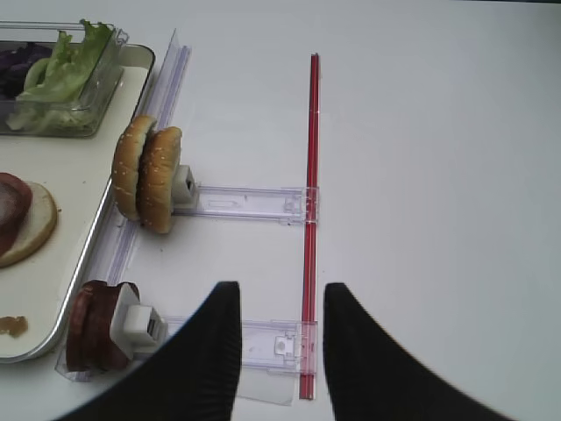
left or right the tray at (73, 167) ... left
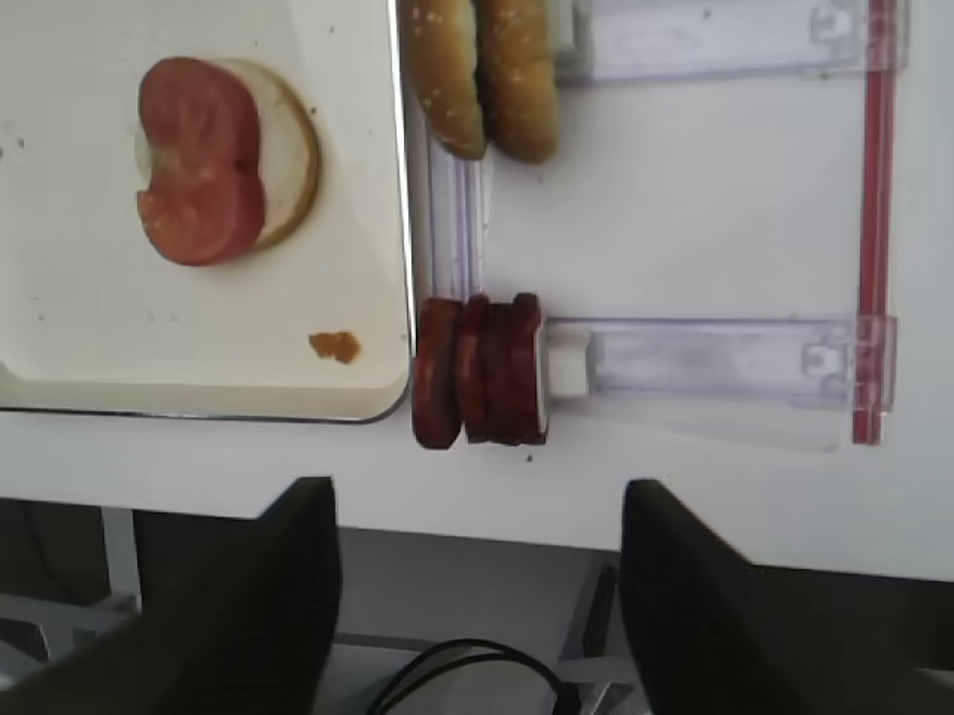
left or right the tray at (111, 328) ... left
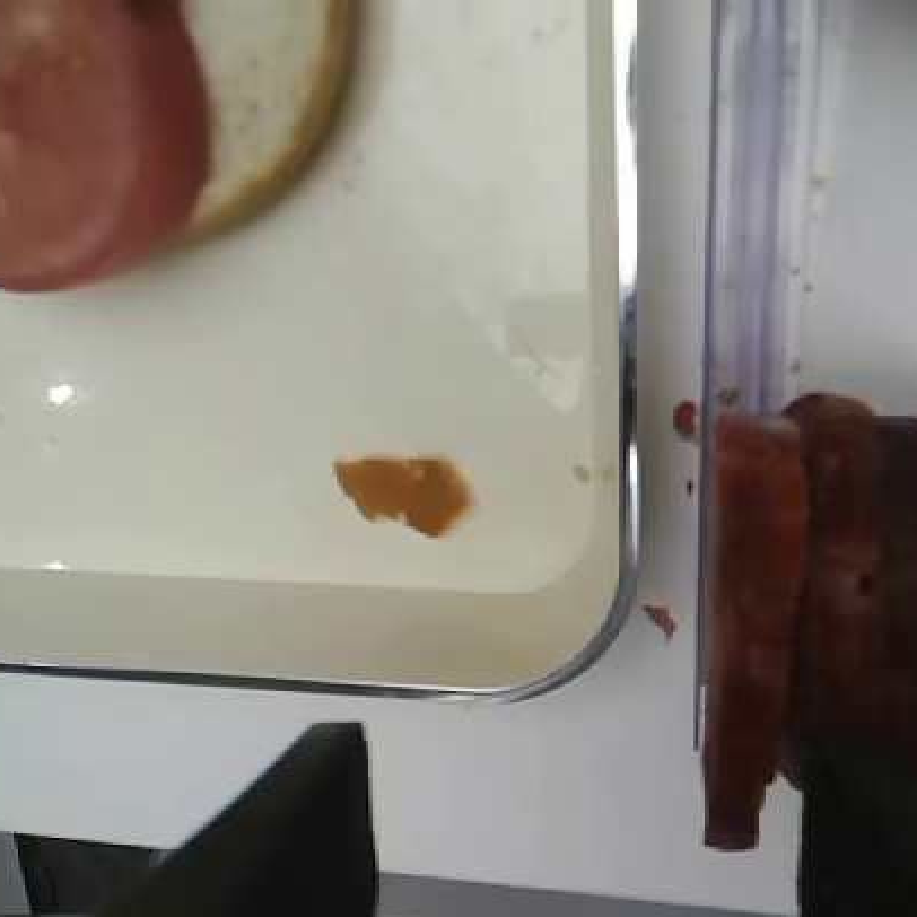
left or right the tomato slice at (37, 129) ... left
